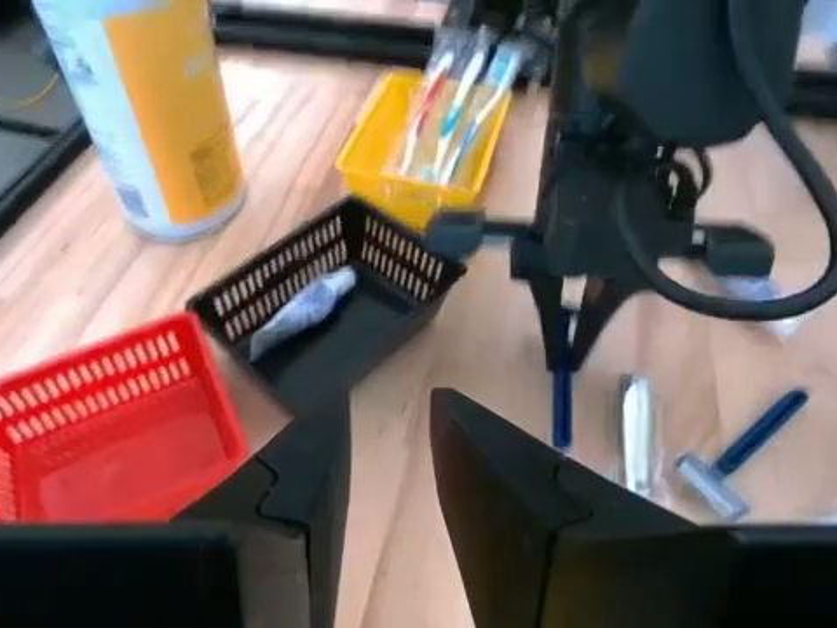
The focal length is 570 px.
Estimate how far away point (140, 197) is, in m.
0.441
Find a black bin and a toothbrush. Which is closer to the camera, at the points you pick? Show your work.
Black bin: pixel (323, 360), depth ~ 39.6 cm
Toothbrush: pixel (508, 54), depth ~ 49.9 cm
Depths: 39.6 < 49.9
Closer: black bin
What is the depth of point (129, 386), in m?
0.367
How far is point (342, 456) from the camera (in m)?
0.086
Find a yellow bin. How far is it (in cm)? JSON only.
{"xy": [408, 197], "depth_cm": 44.5}
